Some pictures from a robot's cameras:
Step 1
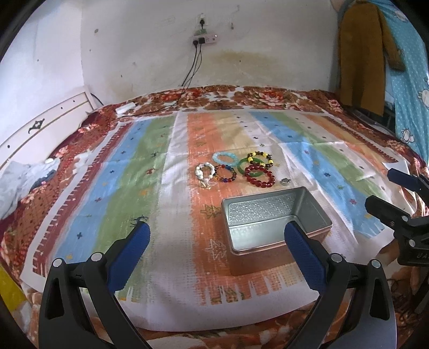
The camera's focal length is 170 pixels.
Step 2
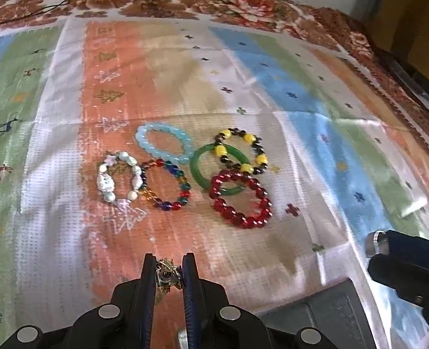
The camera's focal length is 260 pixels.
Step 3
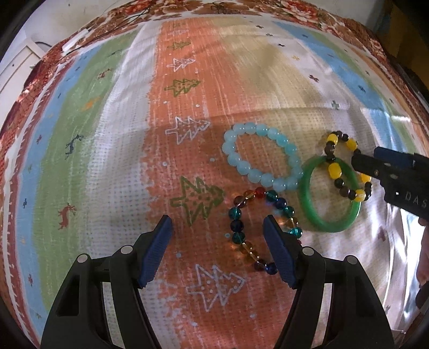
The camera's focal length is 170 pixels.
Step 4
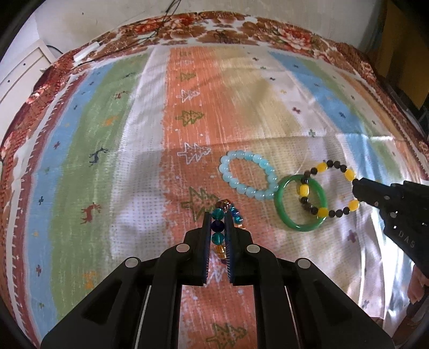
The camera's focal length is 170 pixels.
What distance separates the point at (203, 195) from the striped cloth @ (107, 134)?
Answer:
The estimated distance from the striped cloth @ (107, 134) to the point at (203, 195) is 7.2 in.
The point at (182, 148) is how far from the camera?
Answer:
From where the picture was taken, the point at (182, 148) is about 8.1 in away.
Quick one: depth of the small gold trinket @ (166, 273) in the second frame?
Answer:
The image puts the small gold trinket @ (166, 273) in the second frame at a depth of 4.8 in.
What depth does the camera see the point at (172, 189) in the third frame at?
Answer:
Relative to the camera, the point at (172, 189) in the third frame sits at a depth of 4.9 in.
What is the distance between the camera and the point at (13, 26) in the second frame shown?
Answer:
As far as I can tell, the point at (13, 26) in the second frame shown is 18.4 in from the camera.
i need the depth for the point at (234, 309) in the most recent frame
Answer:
The point at (234, 309) in the most recent frame is at a depth of 4.8 in.
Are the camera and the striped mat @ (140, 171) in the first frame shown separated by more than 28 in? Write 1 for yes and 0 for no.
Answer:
0
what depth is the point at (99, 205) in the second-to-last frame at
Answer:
The point at (99, 205) in the second-to-last frame is at a depth of 4.5 in.
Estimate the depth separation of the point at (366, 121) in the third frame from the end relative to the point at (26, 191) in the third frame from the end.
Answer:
Relative to the point at (26, 191) in the third frame from the end, the point at (366, 121) in the third frame from the end is further back by 12.4 in.
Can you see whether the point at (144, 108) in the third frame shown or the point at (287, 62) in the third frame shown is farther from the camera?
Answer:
Of the point at (144, 108) in the third frame shown and the point at (287, 62) in the third frame shown, the one with the larger depth is the point at (287, 62) in the third frame shown.
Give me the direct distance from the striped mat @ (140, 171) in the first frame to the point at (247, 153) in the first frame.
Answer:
Between the striped mat @ (140, 171) in the first frame and the point at (247, 153) in the first frame, the distance is 12.1 in.
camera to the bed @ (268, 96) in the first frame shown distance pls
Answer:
Measured from the camera, the bed @ (268, 96) in the first frame shown is 38.3 in away.
